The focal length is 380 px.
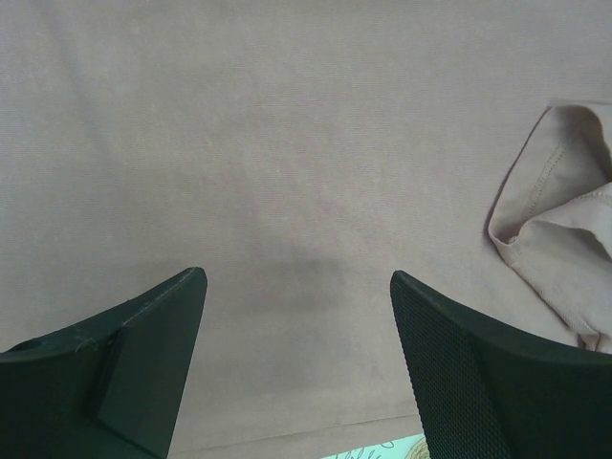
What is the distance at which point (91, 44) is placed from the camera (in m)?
0.160

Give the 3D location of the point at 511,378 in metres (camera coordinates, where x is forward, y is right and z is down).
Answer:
(0.064, 0.037, 0.025)

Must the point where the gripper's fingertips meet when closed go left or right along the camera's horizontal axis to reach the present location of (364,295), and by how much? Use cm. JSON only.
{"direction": "right", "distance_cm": 3.7}

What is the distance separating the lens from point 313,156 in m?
0.186

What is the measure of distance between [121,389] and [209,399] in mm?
123

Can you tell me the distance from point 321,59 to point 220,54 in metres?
0.048

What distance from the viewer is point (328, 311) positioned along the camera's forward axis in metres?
0.200

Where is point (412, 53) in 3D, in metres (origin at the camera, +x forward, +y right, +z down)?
(0.188, 0.058, -0.091)

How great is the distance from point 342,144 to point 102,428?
0.505ft

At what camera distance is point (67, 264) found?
171 millimetres

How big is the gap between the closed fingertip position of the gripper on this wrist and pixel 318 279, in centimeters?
4.8

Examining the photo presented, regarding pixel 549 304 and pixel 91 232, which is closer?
pixel 91 232

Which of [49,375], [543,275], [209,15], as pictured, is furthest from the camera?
[543,275]

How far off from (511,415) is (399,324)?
71 millimetres

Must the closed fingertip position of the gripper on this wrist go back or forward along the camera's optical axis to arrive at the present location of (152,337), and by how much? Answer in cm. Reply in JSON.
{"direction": "back", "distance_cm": 5.1}

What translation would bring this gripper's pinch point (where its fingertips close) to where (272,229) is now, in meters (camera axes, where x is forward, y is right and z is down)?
(0.038, -0.012, -0.020)

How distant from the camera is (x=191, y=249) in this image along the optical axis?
0.181 meters

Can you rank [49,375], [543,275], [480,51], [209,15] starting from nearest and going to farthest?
[49,375] < [209,15] < [480,51] < [543,275]

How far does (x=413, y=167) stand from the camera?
197 millimetres

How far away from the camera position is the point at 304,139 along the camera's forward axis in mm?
184

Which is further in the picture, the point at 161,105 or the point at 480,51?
the point at 480,51

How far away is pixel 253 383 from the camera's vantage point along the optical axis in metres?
0.197

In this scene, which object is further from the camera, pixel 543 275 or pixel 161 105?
pixel 543 275

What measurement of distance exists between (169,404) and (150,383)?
1.9 cm

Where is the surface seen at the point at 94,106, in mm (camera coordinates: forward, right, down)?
(164, -90, -56)

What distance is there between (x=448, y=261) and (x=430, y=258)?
0.038 feet

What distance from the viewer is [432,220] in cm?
20.4
